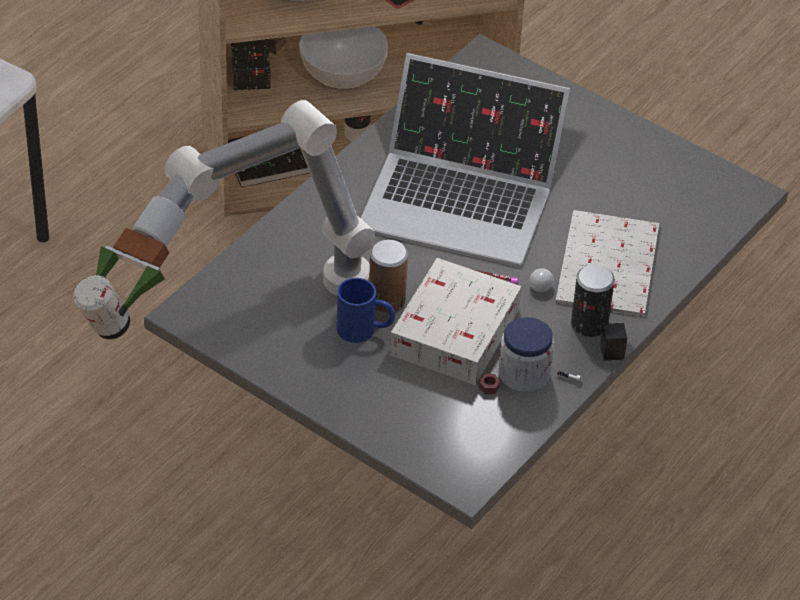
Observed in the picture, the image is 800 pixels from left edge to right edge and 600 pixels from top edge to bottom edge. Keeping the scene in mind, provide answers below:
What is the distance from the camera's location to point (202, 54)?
5458mm

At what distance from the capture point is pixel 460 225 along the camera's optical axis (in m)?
4.413

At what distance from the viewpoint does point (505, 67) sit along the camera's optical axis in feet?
15.546

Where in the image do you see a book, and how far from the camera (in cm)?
(611, 252), 438.1 cm

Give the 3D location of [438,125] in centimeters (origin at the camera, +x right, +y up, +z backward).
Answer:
(7.1, 32.4, -450.7)

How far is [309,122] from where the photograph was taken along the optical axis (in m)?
3.945

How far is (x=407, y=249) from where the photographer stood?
4383 millimetres

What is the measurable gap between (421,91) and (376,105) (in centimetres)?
84.7

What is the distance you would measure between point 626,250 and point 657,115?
4.645ft

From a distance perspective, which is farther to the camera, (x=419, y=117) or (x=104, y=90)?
(x=104, y=90)

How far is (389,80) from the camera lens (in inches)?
212.55

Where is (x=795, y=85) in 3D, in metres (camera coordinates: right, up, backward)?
(0.949, 0.515, -5.835)

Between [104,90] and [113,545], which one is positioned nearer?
[113,545]

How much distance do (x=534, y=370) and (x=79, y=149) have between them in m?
1.830

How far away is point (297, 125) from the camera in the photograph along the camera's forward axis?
3.954m

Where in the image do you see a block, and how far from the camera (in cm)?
[613,341], 417.8 cm

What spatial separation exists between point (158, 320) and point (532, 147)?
77.4 cm

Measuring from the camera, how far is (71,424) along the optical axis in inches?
197.64

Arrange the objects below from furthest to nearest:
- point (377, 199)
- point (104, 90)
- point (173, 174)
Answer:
point (104, 90) > point (377, 199) > point (173, 174)
